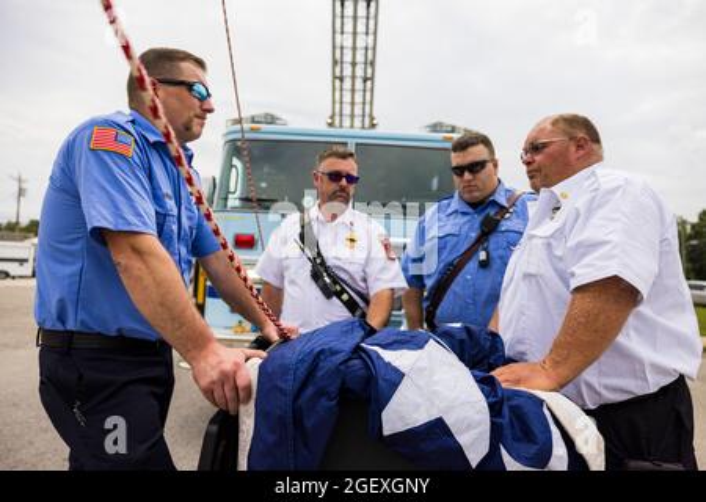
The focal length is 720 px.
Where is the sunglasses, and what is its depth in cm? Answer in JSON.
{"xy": [538, 146], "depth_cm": 205.8}
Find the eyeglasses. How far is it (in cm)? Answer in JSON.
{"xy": [190, 85], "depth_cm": 190.1}
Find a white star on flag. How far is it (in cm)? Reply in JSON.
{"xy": [436, 397], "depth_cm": 140.2}
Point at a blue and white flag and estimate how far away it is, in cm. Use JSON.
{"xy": [413, 402], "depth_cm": 138.6}
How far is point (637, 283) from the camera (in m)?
1.618
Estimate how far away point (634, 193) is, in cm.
170.9
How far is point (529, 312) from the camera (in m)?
1.836
